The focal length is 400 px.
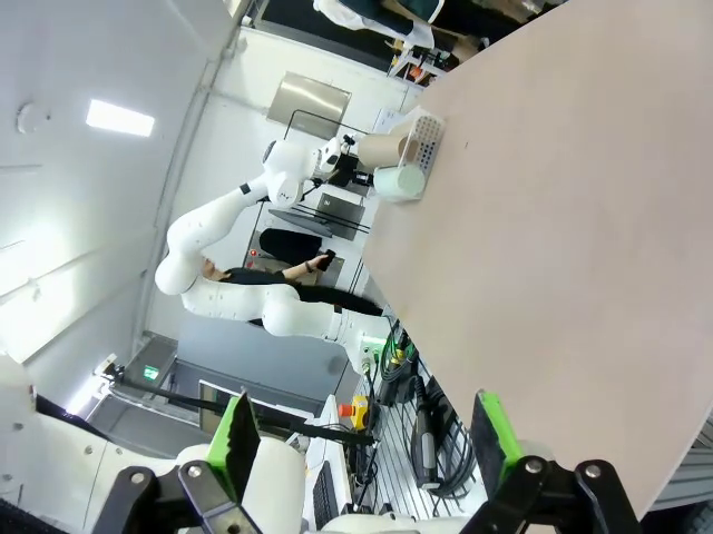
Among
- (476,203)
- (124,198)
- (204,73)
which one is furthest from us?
(204,73)

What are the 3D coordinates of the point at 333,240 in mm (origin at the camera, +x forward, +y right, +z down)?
(4521, -281, -463)

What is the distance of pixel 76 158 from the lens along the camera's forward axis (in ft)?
7.105

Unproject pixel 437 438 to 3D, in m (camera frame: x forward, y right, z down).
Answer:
(0.748, 0.155, 0.309)

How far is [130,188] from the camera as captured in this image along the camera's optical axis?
3119 millimetres

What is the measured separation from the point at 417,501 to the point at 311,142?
13.113 feet

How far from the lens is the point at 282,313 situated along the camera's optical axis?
107.4cm

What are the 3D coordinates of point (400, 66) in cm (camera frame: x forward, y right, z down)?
(302.4, 34.6, -179.3)

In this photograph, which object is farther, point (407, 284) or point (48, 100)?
point (48, 100)

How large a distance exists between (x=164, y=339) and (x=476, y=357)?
502.0 cm

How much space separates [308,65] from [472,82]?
3814mm

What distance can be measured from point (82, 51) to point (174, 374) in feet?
12.313

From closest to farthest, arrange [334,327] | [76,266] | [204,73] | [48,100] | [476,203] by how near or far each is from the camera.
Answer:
[476,203] → [334,327] → [48,100] → [76,266] → [204,73]

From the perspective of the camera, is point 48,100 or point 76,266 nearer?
point 48,100

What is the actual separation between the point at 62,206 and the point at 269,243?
7.796 feet

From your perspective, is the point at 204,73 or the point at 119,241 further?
the point at 204,73

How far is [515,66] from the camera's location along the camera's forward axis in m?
0.572

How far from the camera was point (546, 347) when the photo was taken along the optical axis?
351mm

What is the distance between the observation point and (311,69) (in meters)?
3.954

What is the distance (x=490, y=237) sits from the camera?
522 mm

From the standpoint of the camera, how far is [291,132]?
412.5 centimetres

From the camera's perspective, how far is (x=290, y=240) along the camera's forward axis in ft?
14.316

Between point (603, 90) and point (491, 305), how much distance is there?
0.933ft
